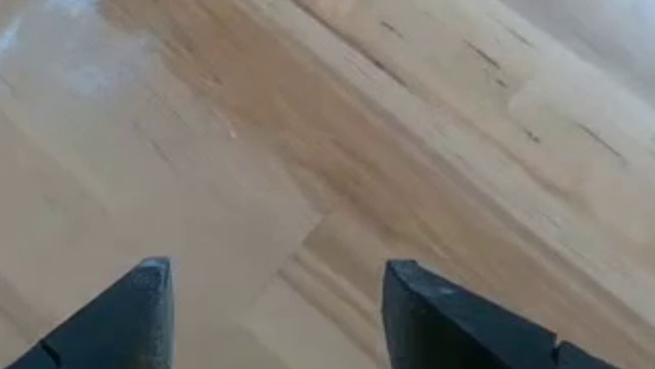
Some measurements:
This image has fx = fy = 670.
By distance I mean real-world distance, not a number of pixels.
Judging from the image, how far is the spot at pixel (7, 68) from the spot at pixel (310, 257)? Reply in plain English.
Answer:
Looks like 10.9 centimeters.
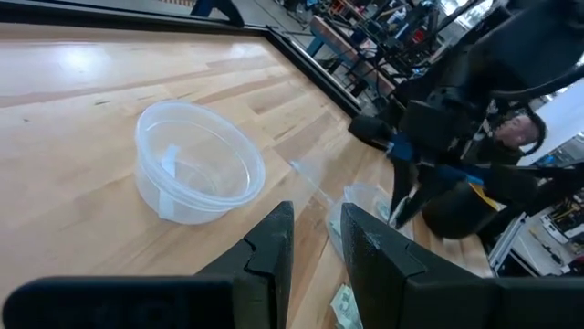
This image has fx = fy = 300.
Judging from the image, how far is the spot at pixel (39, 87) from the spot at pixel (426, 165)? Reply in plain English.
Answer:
Looks like 35.9 centimeters.
